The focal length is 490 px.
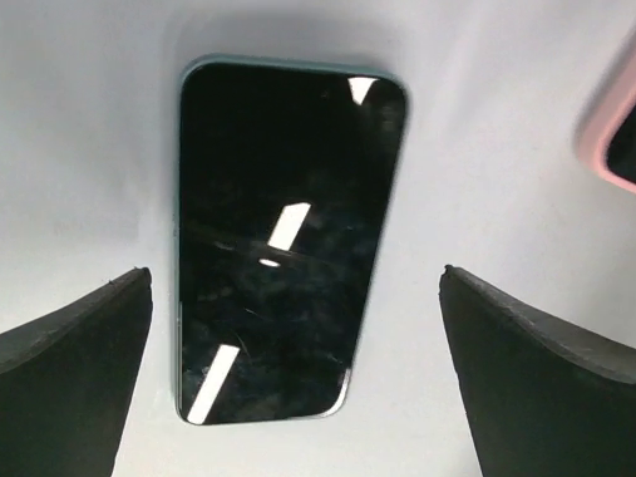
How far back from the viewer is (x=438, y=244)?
187mm

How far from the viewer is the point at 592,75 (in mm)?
166

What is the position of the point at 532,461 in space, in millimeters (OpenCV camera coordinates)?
(41, 43, 96)

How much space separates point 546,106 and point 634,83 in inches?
1.20

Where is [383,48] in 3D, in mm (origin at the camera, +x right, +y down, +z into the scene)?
(20, -58, 147)

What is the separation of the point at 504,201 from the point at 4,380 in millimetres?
166

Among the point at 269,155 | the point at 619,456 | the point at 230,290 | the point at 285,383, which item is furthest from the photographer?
the point at 285,383

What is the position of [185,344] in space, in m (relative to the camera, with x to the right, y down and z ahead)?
(-0.049, 0.039, 0.179)

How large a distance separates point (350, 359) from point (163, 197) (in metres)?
0.100

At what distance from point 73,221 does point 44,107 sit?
36 mm

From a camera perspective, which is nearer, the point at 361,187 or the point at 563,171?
the point at 361,187

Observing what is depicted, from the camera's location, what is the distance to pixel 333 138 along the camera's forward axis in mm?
152

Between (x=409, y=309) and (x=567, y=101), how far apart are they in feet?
0.314

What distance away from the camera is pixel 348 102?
0.484 ft

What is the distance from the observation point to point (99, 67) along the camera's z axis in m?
0.131

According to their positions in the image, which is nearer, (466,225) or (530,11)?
(530,11)

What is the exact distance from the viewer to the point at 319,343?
0.632ft

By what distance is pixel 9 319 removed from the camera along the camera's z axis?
16.1cm

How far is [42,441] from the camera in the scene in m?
0.087

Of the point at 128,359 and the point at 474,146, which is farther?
the point at 474,146

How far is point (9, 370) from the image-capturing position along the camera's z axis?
0.250ft

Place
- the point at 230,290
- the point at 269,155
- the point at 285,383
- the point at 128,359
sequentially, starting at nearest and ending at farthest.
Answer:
the point at 128,359, the point at 269,155, the point at 230,290, the point at 285,383

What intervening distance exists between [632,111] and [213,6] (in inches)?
5.75
